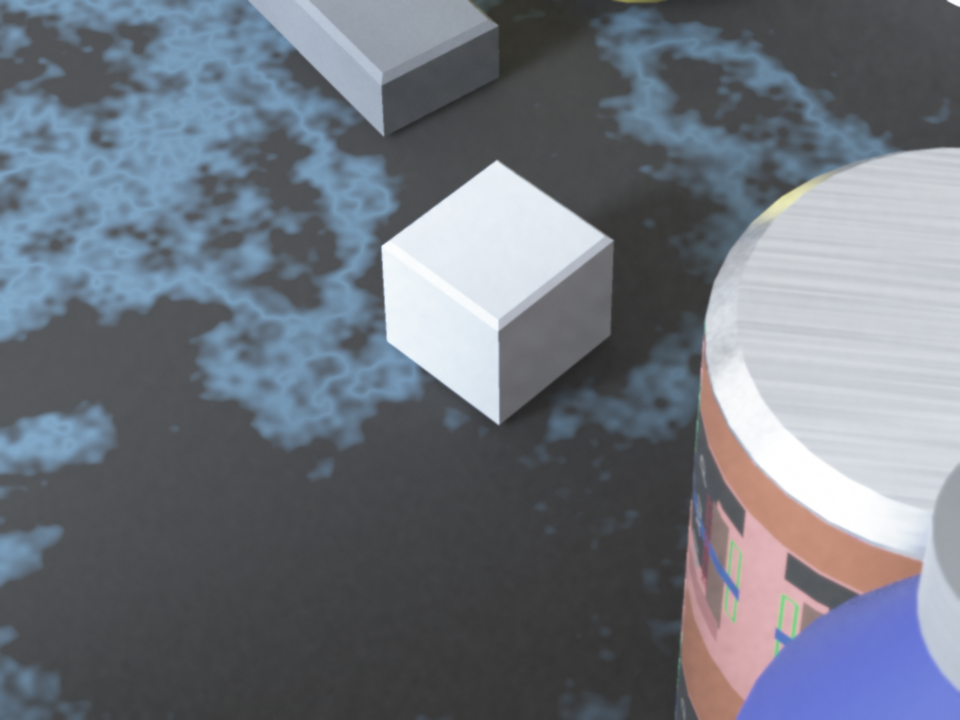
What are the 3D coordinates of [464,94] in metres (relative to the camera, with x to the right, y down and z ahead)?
(-0.003, -0.053, 0.556)

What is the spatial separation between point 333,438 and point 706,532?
0.124 m

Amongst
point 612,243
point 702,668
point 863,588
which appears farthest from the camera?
point 612,243

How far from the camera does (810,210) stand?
0.387 meters

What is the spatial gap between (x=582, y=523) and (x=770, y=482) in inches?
5.06

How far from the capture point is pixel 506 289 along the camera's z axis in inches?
19.19

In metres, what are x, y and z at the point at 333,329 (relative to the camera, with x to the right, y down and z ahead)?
(-0.027, -0.006, 0.519)

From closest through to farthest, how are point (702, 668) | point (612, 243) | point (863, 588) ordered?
point (863, 588), point (702, 668), point (612, 243)

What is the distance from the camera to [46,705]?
0.467 m

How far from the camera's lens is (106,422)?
0.506 meters

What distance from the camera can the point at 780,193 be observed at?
54.0 centimetres

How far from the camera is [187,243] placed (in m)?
0.534

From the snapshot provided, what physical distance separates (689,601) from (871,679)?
0.382ft

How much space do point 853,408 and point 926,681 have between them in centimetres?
7.8

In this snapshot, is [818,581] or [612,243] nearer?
[818,581]

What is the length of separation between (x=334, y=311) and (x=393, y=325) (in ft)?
0.054

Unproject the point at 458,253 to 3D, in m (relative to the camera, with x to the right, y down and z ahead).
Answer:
(-0.004, -0.019, 0.493)

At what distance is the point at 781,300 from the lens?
376mm

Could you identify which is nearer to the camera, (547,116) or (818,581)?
(818,581)

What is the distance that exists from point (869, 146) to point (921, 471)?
0.200 m

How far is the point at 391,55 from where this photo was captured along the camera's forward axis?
0.542 metres

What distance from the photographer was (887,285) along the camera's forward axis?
378 mm

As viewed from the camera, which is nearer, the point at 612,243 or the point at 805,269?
the point at 805,269
